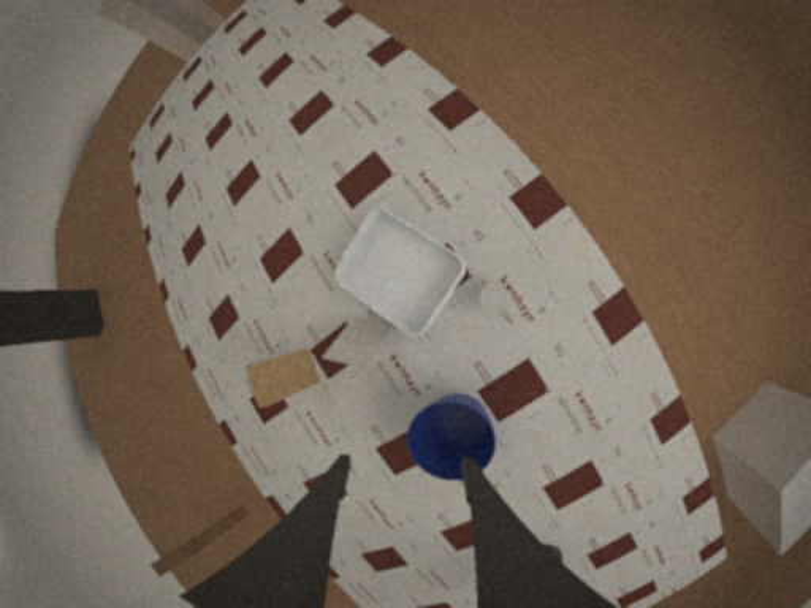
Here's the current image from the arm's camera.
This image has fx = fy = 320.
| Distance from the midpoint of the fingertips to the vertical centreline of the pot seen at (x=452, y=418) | 11.4 cm |
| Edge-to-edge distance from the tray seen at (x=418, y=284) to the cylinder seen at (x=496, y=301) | 3.2 cm |
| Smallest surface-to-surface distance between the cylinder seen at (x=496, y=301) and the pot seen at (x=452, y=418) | 11.1 cm |
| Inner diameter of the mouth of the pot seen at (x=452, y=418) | 10.6 cm |
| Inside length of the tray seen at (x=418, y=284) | 14.9 cm |
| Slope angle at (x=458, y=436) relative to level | 0 degrees |
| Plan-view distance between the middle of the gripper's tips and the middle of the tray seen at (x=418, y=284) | 14.2 cm |
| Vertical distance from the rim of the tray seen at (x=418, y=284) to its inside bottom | 2.4 cm |
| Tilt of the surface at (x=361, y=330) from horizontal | 60 degrees |
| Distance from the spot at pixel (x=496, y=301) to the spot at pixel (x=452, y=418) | 17.6 cm |
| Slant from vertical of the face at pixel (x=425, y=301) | 90 degrees |
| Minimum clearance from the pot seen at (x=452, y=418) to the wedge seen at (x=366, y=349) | 8.1 cm |
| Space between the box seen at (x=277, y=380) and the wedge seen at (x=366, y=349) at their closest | 7.4 cm |
